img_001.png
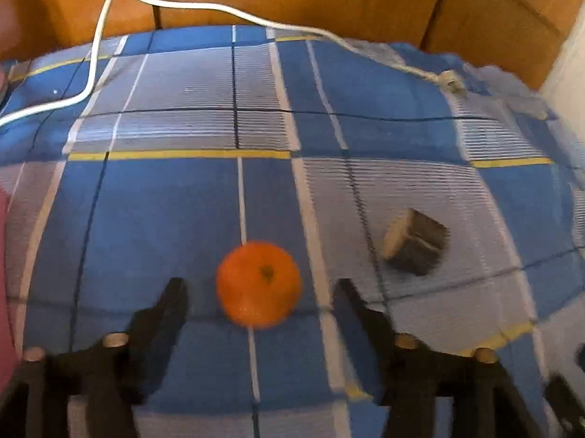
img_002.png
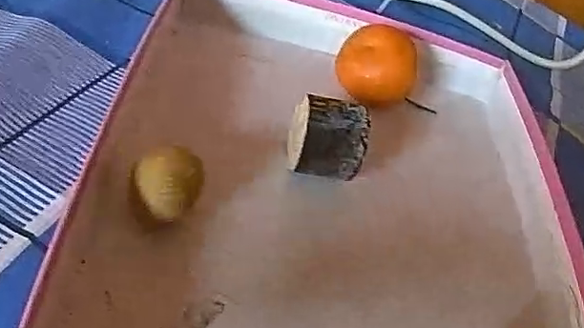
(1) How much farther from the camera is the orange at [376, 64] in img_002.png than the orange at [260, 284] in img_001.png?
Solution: 0.144 m
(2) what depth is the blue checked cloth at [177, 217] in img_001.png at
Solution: 0.161 m
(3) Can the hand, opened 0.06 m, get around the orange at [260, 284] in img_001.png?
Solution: yep
